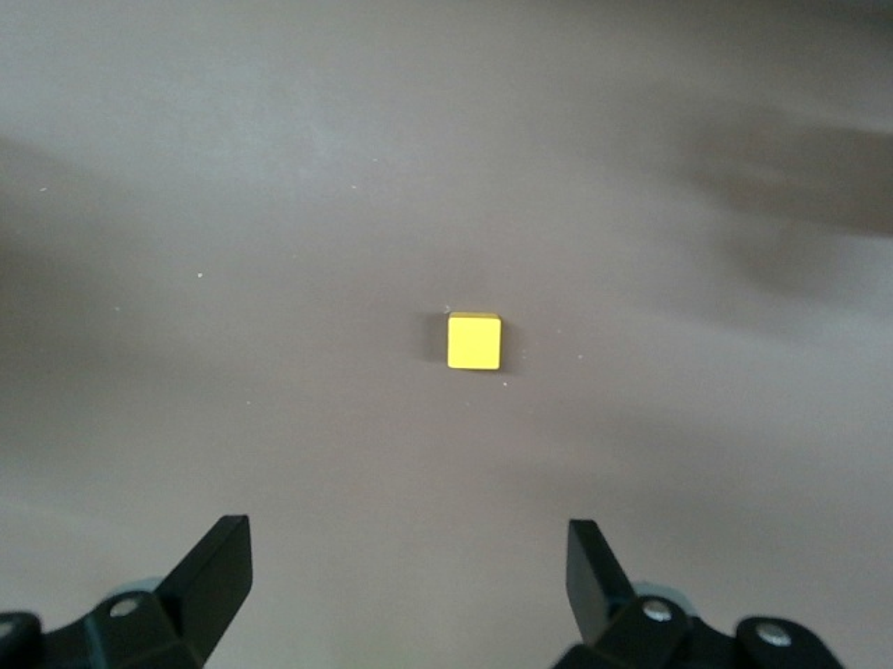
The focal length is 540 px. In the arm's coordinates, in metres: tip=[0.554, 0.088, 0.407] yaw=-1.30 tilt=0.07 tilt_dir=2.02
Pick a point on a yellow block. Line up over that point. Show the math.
Yellow block: at (472, 333)
Where the gripper would land: (459, 350)
Offset right in the image: about 0.012 m
Offset up in the image: about 0.016 m
Image right, in the arm's axes = (cos(yaw), sin(yaw)) = (cos(-1.30), sin(-1.30)) = (0.267, -0.964)
Image up, in the arm's axes = (-sin(yaw), cos(yaw)) = (0.964, 0.267)
Move = offset right * image right + offset up * image up = 0.012 * (0.267, -0.964) + 0.016 * (0.964, 0.267) = (0.019, -0.007) m
Target = tip + move = (0.554, 0.088) + (0.019, -0.007) = (0.573, 0.081) m
Distance to move = sqrt(0.019^2 + (-0.007)^2) = 0.02025 m
Lined up before the move (within 0.02 m)? 0.02025 >= 0.02, so no
